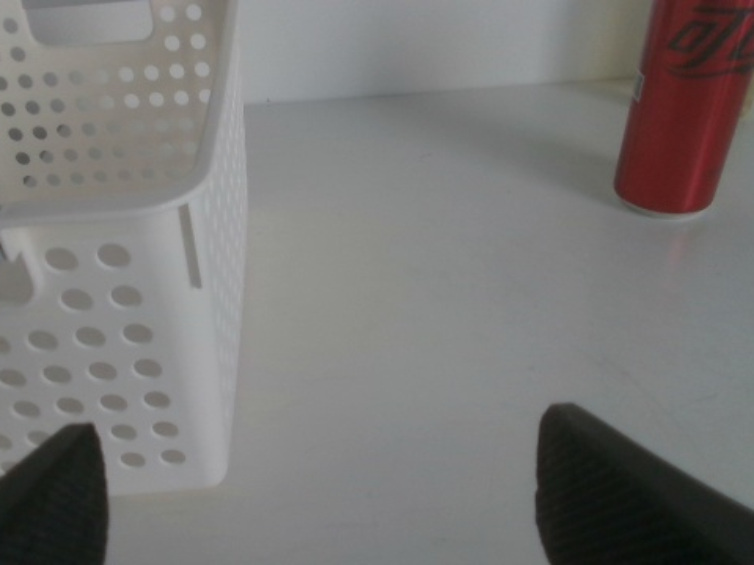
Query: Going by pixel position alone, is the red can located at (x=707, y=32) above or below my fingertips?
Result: above
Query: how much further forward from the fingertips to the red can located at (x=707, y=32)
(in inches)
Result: 10.6
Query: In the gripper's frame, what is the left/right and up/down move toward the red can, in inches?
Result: right by 7.6, then up by 2.4
